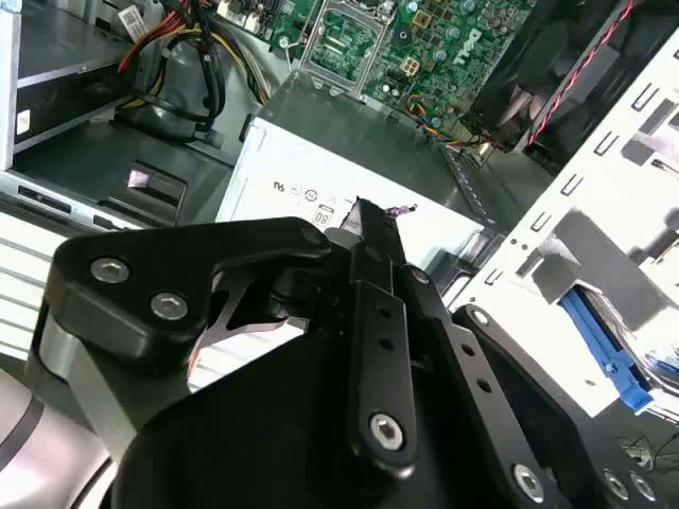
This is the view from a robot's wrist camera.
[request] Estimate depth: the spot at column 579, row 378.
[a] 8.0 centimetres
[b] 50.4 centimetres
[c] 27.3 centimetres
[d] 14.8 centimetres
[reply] b
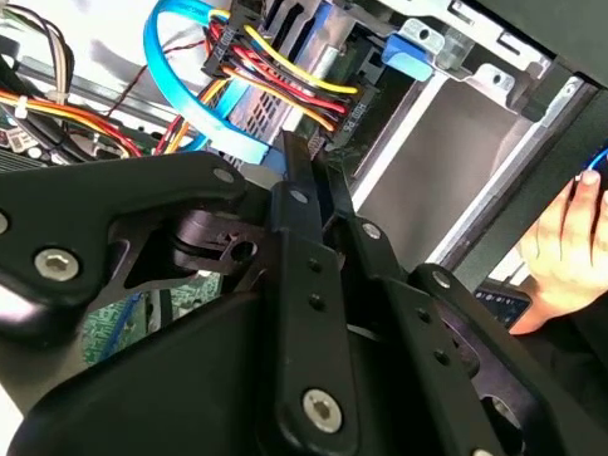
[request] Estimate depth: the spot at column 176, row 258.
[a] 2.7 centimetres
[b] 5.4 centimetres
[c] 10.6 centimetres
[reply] c
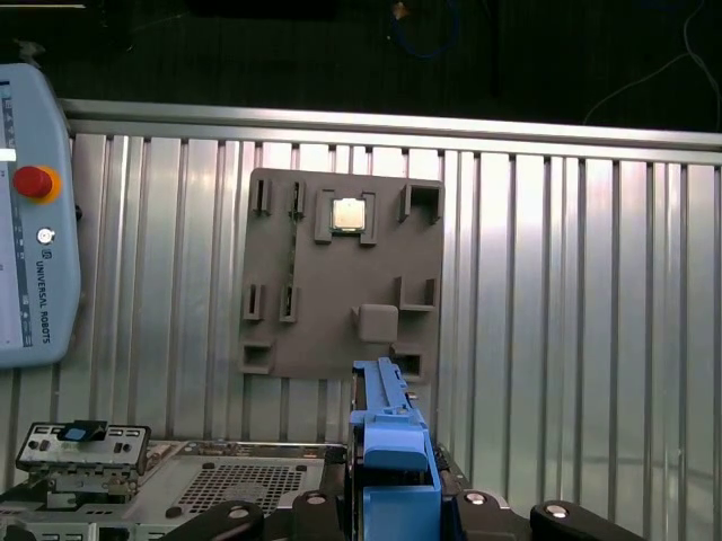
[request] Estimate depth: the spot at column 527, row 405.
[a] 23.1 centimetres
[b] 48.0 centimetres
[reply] b
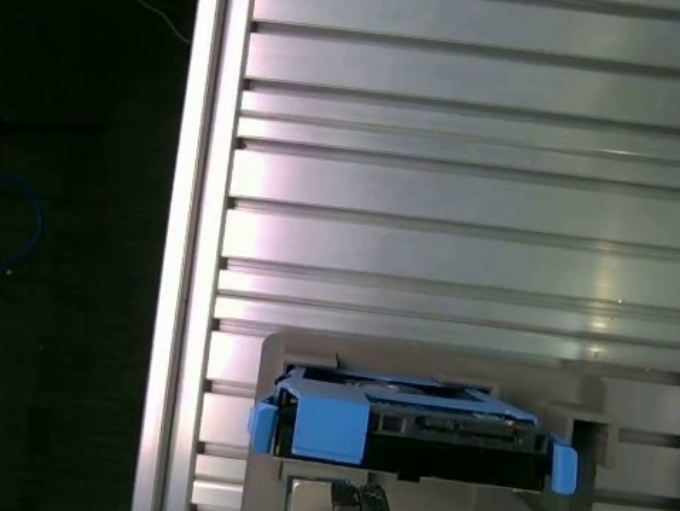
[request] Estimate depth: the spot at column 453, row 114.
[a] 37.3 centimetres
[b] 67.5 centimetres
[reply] a
